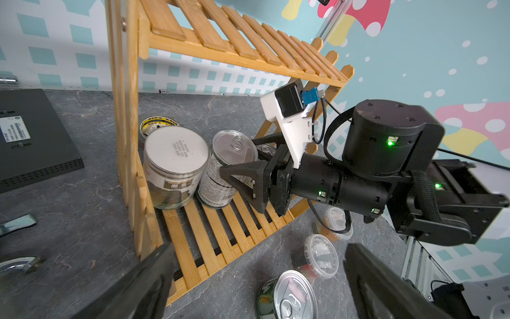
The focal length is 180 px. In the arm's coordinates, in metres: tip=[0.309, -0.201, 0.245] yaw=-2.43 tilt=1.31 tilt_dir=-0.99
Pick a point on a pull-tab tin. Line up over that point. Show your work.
Pull-tab tin: pixel (228, 155)
Going straight down, the gripper lands at: (184, 316)
Gap right in the picture ≈ -0.003 m
Gap up in the picture ≈ 0.160 m
Picture right, in the arm's axes = (cos(yaw), sin(yaw)) = (cos(-2.43), sin(-2.43)) = (-0.757, -0.653)
Picture up, in the arm's axes = (-sin(yaw), cos(yaw)) = (0.653, -0.757)
Move = gap right × picture right + gap up × picture up = -0.003 × (-0.757, -0.653) + 0.160 × (0.653, -0.757) = (0.107, -0.119) m
Goal = tip + move = (0.309, -0.201) + (0.107, -0.119) = (0.416, -0.320) m
Length of the move = √(0.107² + (-0.119)²) = 0.160 m
Already lined up (within 0.02 m)? 0.160 ≥ 0.02, so no
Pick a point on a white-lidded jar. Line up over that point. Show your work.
White-lidded jar: pixel (176, 155)
Going straight down, the gripper lands at: (184, 316)
Gap right in the picture ≈ -0.072 m
Gap up in the picture ≈ 0.141 m
Picture right, in the arm's axes = (cos(yaw), sin(yaw)) = (cos(-2.43), sin(-2.43)) = (-0.757, -0.653)
Picture up, in the arm's axes = (-sin(yaw), cos(yaw)) = (0.653, -0.757)
Move = gap right × picture right + gap up × picture up = -0.072 × (-0.757, -0.653) + 0.141 × (0.653, -0.757) = (0.147, -0.060) m
Goal = tip + move = (0.309, -0.201) + (0.147, -0.060) = (0.456, -0.261) m
Length of the move = √(0.147² + (-0.060)²) = 0.159 m
Already lined up (within 0.02 m)? 0.159 ≥ 0.02, so no
